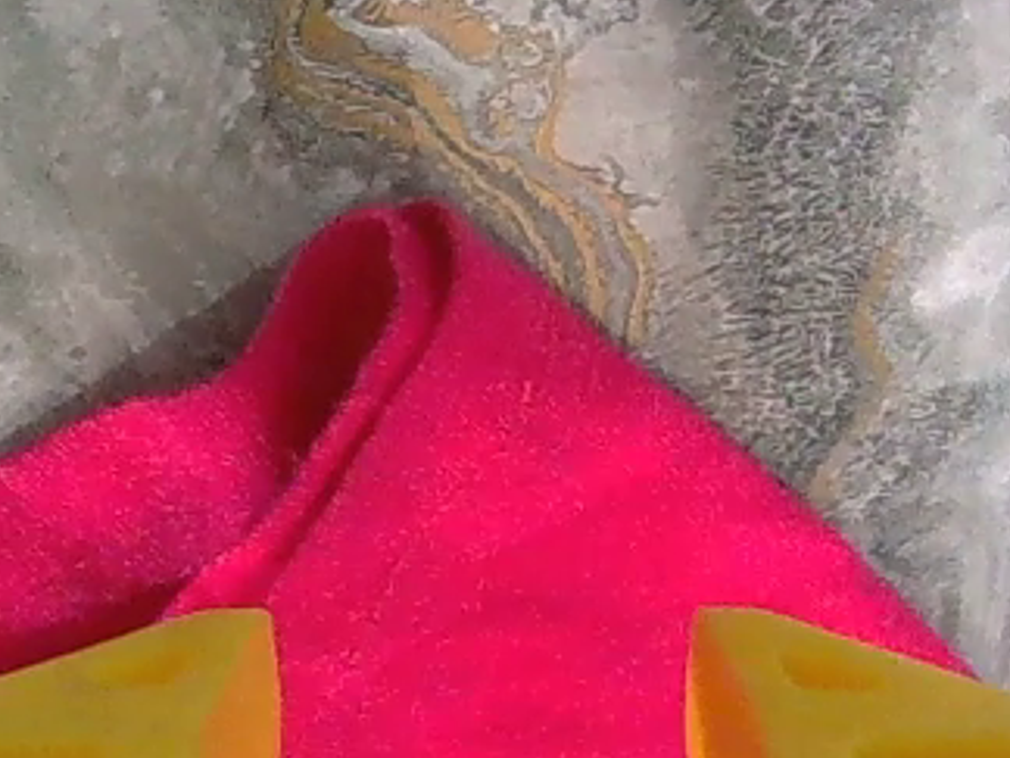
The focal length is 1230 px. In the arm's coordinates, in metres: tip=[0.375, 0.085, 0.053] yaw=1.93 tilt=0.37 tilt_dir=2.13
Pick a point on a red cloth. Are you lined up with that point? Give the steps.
Red cloth: at (481, 519)
Spot straight below the gripper: (360, 452)
Gap right in the picture ≈ 0.013 m
Gap up in the picture ≈ -0.010 m
Picture right, in the arm's axes = (cos(yaw), sin(yaw)) = (cos(1.93), sin(1.93)) = (-0.352, 0.936)
Picture up, in the arm's axes = (-sin(yaw), cos(yaw)) = (-0.936, -0.352)
Move = gap right × picture right + gap up × picture up = 0.013 × (-0.352, 0.936) + (-0.010) × (-0.936, -0.352) = (0.005, 0.016) m
Goal = tip + move = (0.375, 0.085) + (0.005, 0.016) = (0.380, 0.101) m
Length of the move = √(0.005² + 0.016²) = 0.017 m
Lined up (within 0.02 m)? 0.017 < 0.02, so yes
